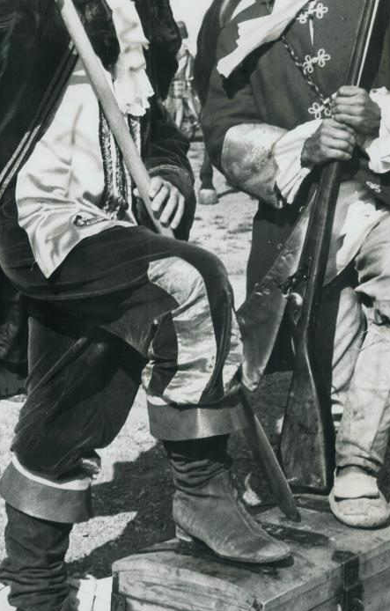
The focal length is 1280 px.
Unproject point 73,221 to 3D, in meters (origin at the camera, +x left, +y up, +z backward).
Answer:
(0.28, 0.20, -2.98)

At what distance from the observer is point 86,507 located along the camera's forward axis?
323 centimetres

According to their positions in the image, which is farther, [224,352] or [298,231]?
[298,231]

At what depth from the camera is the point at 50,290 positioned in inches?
118

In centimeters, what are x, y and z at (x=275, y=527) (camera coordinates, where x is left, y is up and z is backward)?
(-20, -56, -319)

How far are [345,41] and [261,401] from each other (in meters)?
2.35

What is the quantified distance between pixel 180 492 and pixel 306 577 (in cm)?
36

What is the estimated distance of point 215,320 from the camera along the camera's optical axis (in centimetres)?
283

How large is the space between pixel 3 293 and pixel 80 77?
1.89ft

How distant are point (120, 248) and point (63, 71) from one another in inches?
19.5

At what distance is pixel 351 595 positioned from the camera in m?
3.01

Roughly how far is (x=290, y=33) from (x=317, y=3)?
0.37 ft

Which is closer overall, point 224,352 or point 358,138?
point 224,352

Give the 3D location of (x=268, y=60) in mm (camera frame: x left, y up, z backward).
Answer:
(-209, 702, -3642)

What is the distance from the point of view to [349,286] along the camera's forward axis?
3733 millimetres

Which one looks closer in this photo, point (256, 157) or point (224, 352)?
point (224, 352)

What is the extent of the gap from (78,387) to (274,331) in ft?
2.08

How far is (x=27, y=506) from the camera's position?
3175 mm

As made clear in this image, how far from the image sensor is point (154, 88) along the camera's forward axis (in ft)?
11.0

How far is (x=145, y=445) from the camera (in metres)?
5.08

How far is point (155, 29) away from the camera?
10.9 feet
